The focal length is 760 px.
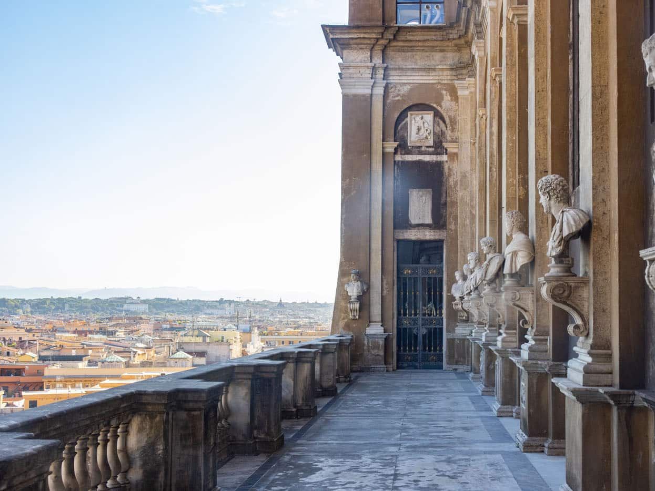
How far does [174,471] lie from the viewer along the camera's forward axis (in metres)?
5.43

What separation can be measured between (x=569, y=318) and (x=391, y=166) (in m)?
12.4

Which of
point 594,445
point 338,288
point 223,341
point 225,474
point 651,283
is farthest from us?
point 223,341

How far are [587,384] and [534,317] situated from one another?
3102mm

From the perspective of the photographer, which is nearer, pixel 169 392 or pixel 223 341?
pixel 169 392

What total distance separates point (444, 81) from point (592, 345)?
1532 cm

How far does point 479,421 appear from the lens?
1004cm

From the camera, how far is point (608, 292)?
213 inches

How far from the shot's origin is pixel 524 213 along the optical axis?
32.2 ft

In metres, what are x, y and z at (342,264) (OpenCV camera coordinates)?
(0.39, 0.48, 19.18)

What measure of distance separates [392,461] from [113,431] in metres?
3.29

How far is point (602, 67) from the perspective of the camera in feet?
18.3

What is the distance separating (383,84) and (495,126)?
6.68 meters

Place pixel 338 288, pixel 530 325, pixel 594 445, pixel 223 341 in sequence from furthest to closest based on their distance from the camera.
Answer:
pixel 223 341 → pixel 338 288 → pixel 530 325 → pixel 594 445

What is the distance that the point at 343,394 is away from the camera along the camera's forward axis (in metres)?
13.6

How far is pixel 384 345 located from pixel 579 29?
13.0m

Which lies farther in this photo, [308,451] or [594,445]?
[308,451]

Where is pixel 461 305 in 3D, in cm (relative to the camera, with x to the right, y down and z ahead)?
(311, 140, 1761)

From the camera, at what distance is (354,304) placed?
742 inches

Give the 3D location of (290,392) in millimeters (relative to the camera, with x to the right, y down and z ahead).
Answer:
(-500, 1978, 10208)

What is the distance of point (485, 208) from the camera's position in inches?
625

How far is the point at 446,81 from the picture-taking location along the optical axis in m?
19.8

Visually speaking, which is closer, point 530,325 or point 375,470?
point 375,470
